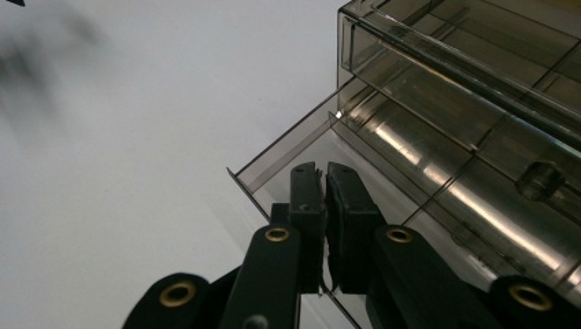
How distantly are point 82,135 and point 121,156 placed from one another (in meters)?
0.05

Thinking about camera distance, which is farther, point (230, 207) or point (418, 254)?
point (230, 207)

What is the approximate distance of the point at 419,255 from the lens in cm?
6.3

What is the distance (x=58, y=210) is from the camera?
0.750 feet

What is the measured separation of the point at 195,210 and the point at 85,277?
0.277 feet

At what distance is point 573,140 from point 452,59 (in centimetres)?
4.5

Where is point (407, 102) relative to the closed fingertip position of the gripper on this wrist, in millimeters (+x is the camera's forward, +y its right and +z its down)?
(27, 47, -38)

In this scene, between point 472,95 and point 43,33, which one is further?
point 43,33

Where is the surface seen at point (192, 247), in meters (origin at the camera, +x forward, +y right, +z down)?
(0.199, -0.065, 0.055)

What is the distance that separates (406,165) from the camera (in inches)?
7.96

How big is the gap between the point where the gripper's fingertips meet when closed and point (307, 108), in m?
0.14

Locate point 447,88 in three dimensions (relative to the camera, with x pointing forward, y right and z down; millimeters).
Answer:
(115, 62, -30)

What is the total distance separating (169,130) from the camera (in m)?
0.25

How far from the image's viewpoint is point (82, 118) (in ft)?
0.89

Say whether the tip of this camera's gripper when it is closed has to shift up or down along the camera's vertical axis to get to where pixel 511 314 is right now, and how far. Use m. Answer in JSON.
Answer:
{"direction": "down", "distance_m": 0.018}

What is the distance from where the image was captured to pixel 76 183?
239 millimetres

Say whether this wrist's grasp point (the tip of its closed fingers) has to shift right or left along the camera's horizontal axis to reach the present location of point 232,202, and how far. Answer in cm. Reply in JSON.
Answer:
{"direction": "left", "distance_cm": 4.9}

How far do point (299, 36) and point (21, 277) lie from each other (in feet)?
0.95

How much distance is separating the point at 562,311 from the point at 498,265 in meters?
0.14

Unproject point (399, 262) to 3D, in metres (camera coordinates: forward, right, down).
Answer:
(0.061, 0.023, 0.020)

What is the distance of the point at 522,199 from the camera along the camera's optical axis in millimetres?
181

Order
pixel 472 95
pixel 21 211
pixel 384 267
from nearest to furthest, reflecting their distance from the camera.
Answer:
pixel 384 267 < pixel 472 95 < pixel 21 211

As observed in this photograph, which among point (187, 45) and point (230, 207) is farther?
point (187, 45)

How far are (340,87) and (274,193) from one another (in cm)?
8.4

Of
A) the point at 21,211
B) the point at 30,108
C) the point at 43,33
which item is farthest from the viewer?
the point at 43,33

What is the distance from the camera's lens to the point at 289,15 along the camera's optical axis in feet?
0.97

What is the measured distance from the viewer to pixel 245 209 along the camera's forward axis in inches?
8.12
